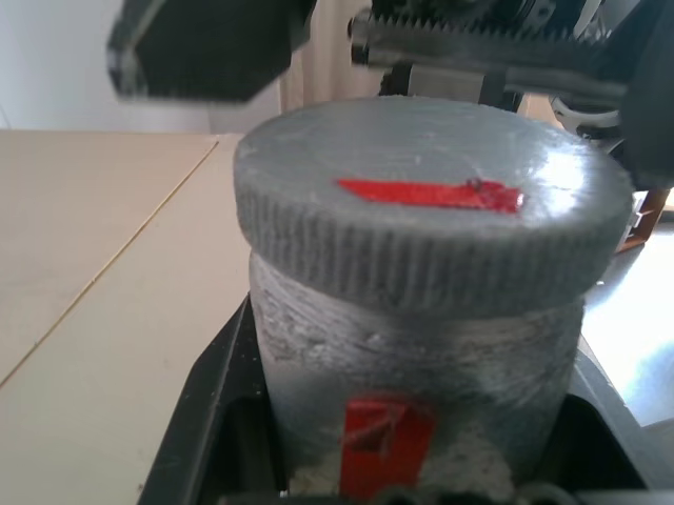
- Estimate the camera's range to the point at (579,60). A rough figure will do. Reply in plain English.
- The distance from the camera to the point at (579,60) is 0.09 m.
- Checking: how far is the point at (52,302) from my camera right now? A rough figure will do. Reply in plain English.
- The distance from the camera to the point at (52,302) is 0.33 m.
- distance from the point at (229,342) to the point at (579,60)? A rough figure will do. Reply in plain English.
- From the point at (229,342) to the point at (579,60) it is 0.09 m.
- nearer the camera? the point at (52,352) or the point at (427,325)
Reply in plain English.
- Of the point at (427,325) and the point at (52,352), the one nearer the lens is the point at (427,325).
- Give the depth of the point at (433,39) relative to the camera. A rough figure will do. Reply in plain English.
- The z-distance from the camera to the point at (433,39) is 0.10 m.
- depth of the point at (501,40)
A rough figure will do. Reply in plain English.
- Along the camera's viewing axis, the point at (501,40) is 0.09 m out.
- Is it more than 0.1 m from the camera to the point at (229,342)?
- No.
